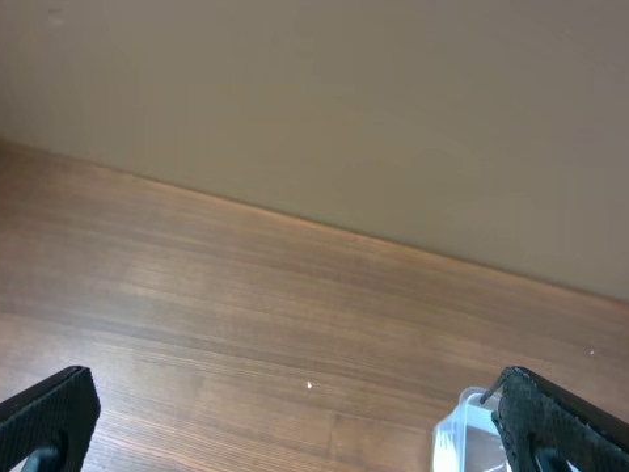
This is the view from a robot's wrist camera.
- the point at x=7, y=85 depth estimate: 60.4 cm
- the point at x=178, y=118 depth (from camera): 58.6 cm
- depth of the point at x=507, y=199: 57.9 cm
